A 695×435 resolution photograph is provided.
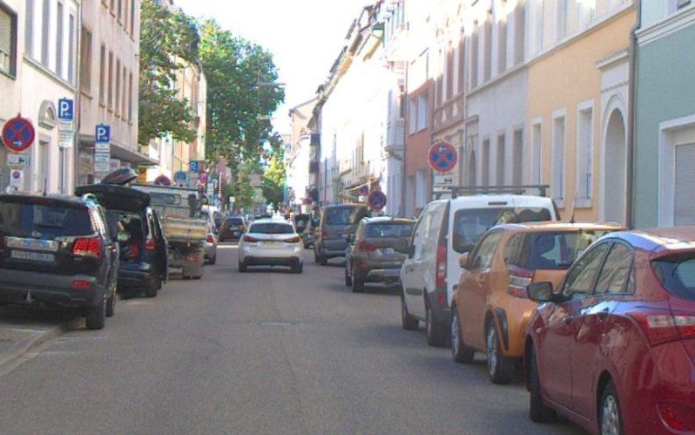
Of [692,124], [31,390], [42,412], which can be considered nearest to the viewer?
[42,412]

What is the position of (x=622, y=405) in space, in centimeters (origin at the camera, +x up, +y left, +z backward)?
(-106, -163, -840)

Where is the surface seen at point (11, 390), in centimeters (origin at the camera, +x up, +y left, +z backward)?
(-142, 290, -1207)

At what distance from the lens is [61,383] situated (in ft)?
41.5

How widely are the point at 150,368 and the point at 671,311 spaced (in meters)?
7.21

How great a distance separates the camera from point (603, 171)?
83.1ft

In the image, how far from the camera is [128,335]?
1774 centimetres

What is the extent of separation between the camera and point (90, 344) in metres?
16.4

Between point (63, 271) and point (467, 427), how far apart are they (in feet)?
29.5

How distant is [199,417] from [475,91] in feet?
100.0

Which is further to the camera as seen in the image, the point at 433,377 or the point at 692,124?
the point at 692,124

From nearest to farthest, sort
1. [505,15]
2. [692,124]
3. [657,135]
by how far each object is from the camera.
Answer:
[692,124], [657,135], [505,15]

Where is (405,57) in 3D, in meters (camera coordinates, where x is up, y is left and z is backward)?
(6.26, -2.39, -57.93)

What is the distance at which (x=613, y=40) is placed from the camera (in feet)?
82.0

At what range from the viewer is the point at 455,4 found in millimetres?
45451

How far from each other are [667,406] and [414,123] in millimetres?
49206

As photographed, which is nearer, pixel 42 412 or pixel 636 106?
pixel 42 412

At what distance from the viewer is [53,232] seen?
18.0 m

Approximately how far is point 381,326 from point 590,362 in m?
11.3

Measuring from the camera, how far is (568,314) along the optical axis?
1008 centimetres

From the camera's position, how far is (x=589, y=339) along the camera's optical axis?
9.16m

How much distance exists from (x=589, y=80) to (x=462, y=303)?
1244cm
